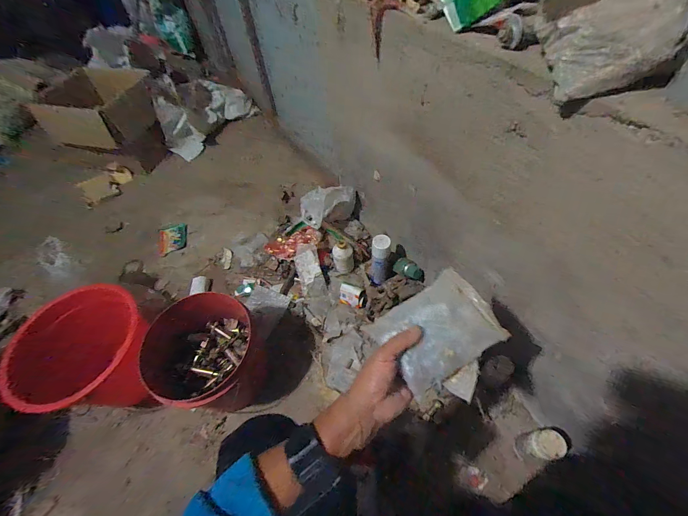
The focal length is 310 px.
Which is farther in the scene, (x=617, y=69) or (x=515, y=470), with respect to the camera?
(x=515, y=470)

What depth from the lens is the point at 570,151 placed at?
390 millimetres

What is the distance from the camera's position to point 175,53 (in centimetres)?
167.5

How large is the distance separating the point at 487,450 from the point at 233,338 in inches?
27.20

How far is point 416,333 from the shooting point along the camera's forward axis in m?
0.369

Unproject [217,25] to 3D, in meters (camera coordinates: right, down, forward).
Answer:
(-0.618, -1.133, 1.494)

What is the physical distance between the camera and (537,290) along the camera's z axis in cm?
55.1

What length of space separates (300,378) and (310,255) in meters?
0.376

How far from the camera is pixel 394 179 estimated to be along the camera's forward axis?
0.912 meters

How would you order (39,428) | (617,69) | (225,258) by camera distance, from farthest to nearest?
(225,258) > (39,428) > (617,69)

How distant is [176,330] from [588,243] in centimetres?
85.6

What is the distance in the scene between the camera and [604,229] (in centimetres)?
40.1

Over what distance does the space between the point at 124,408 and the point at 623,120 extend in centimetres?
106.5

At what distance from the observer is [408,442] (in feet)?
2.476

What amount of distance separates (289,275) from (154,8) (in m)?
1.630

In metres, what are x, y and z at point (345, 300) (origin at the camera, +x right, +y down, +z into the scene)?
(0.006, 0.131, 0.949)

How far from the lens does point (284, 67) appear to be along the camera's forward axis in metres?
1.253

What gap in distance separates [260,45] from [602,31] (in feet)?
3.926

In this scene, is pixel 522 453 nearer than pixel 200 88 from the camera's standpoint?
Yes

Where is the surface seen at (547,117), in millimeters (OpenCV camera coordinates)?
(261, -179, 391)

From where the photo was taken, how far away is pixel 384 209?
39.88 inches

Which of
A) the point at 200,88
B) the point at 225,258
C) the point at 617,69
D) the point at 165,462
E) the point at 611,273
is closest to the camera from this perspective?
the point at 617,69
